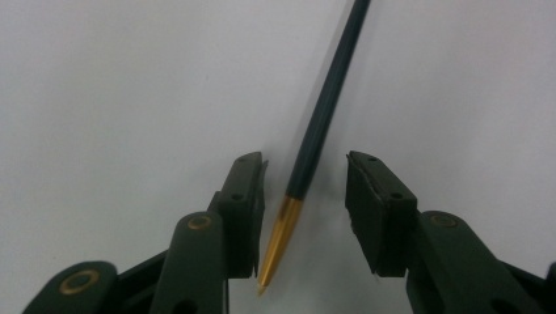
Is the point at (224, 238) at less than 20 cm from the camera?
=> yes
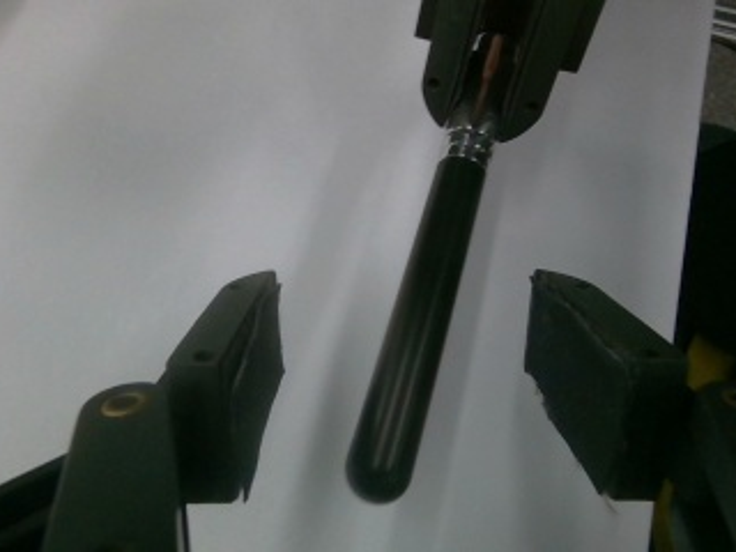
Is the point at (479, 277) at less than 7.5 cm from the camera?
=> no
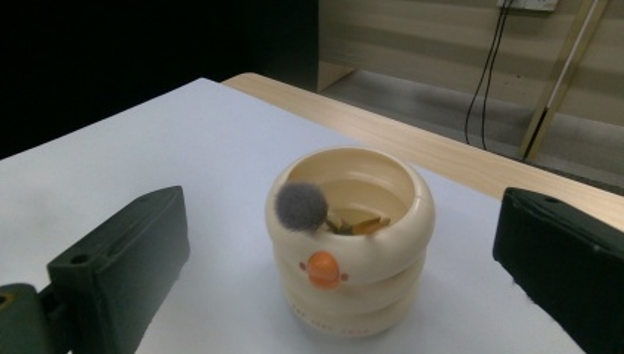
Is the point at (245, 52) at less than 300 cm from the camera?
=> yes
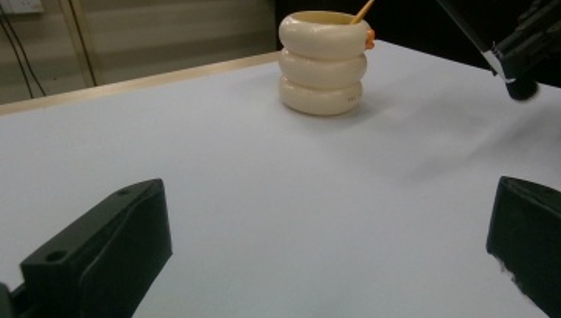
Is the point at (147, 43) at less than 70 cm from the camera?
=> no
